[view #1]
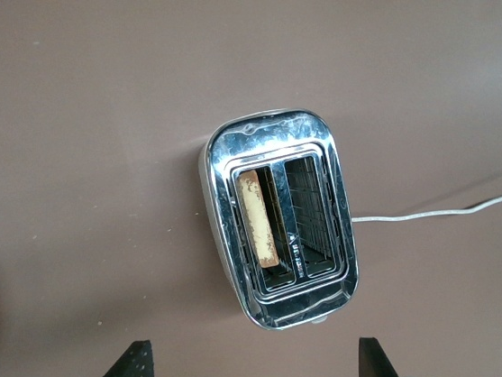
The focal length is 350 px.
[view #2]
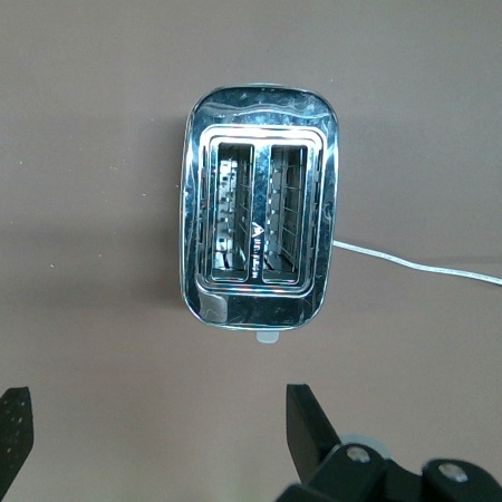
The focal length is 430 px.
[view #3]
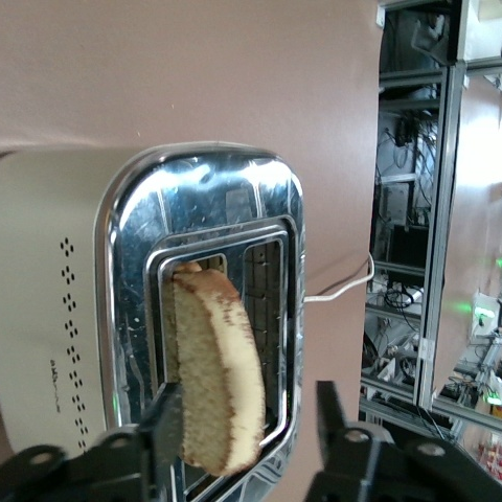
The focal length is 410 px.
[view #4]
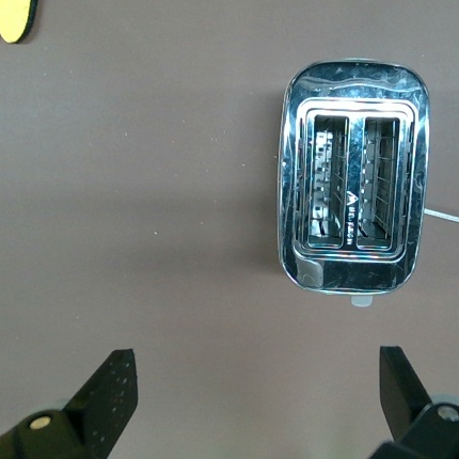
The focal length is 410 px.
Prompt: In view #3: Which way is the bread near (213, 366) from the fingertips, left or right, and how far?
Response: The side-to-side move that centers the gripper on the bread near (213, 366) is 1.6 cm to the left.

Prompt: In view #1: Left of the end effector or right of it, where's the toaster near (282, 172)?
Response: To bring the tool in line with the toaster near (282, 172), nudge it right.

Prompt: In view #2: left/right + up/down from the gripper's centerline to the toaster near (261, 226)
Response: Lining up the fingers on the toaster near (261, 226) means moving them 8.8 cm to the right and 3.8 cm up.

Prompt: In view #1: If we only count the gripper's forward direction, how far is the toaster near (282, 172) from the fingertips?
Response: Moving straight along its axis, the tool tip reaches the level of the toaster near (282, 172) after 23.5 cm.

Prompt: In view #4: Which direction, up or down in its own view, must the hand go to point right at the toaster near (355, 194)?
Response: Aiming the end effector at the toaster near (355, 194) requires, in the camera image, a move up.

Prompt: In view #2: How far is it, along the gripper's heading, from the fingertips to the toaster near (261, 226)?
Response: Projected onto the approach axis, the distance from the fingertips to the toaster near (261, 226) comes to 27.9 cm.

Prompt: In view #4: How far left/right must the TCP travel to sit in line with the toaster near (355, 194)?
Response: Compared with the fingertips, the toaster near (355, 194) sits off to the side by 8.8 cm to the right.

